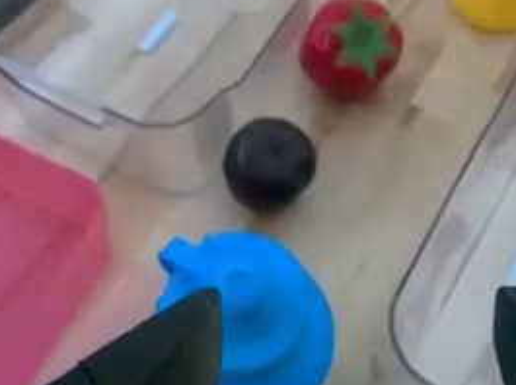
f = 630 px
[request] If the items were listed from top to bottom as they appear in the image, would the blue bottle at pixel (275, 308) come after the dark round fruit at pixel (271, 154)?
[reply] Yes.
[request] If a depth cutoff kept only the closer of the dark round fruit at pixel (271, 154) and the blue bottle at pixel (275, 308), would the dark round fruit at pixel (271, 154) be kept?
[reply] No.
